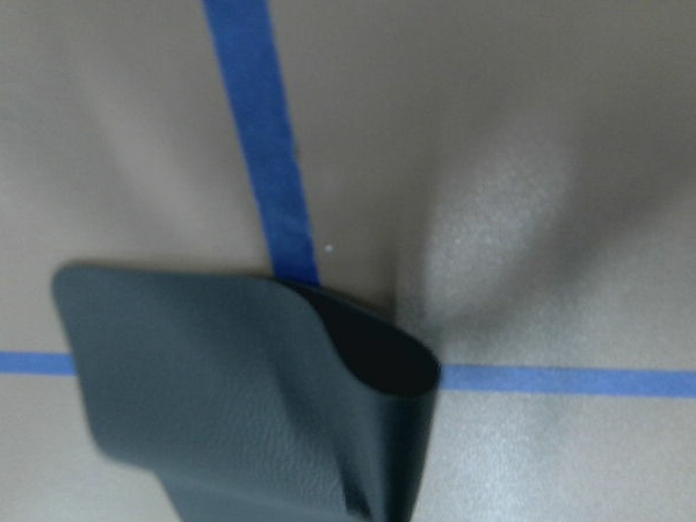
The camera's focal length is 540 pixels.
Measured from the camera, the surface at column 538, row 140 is 0.100 metres away.
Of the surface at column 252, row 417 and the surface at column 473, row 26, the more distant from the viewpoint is the surface at column 252, row 417.
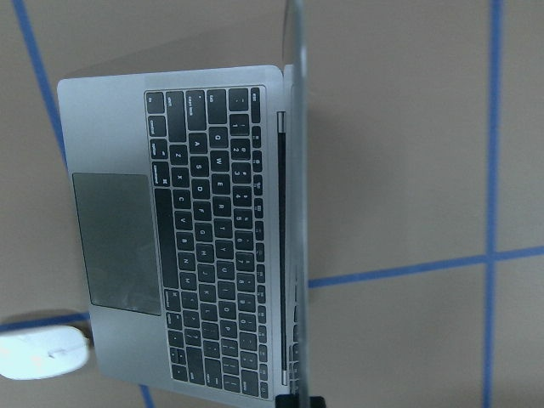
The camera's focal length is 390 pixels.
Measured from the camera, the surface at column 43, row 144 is 0.365 metres away.
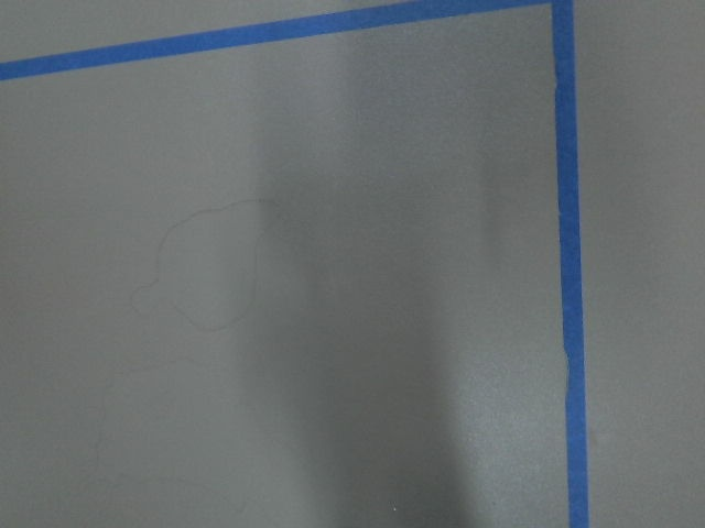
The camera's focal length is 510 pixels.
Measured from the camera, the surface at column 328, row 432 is 0.288 metres away.
